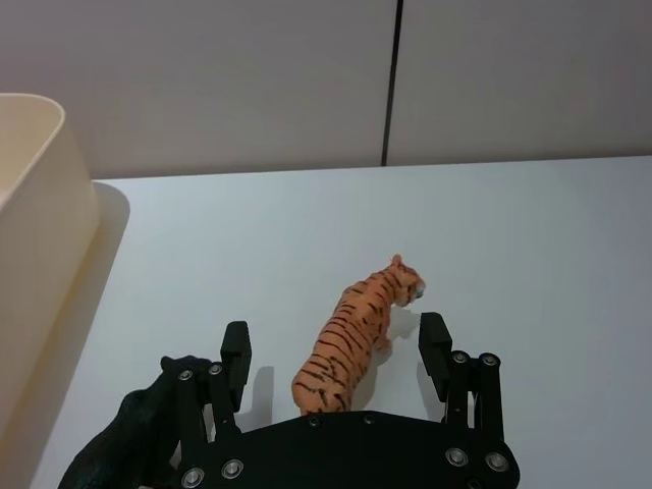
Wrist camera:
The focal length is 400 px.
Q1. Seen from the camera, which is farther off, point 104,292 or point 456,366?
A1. Point 104,292

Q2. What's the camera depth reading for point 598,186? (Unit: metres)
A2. About 0.311 m

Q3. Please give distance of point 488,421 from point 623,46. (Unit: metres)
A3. About 0.289 m

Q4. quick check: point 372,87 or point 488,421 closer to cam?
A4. Point 488,421

